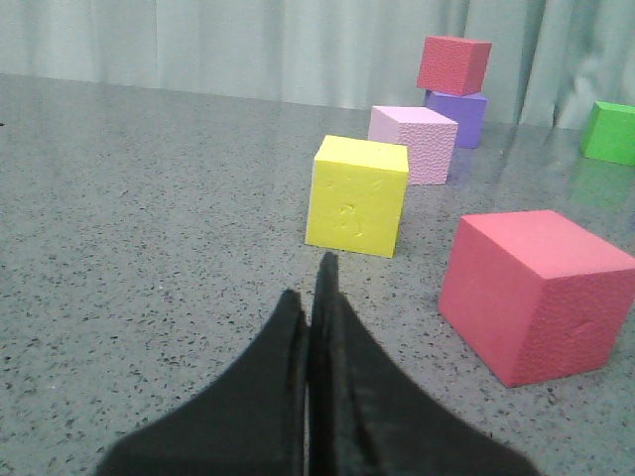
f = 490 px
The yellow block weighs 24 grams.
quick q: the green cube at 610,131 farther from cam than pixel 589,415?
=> Yes.
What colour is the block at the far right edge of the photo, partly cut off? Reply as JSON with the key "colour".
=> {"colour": "green"}
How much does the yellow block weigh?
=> 24 grams
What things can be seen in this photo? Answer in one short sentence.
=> Several coloured blocks sit on a speckled grey countertop, with dark gripper fingers in the foreground.
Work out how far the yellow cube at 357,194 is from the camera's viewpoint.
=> ~0.309 m.
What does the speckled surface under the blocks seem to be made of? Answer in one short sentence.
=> It looks like granite or a similar speckled stone.
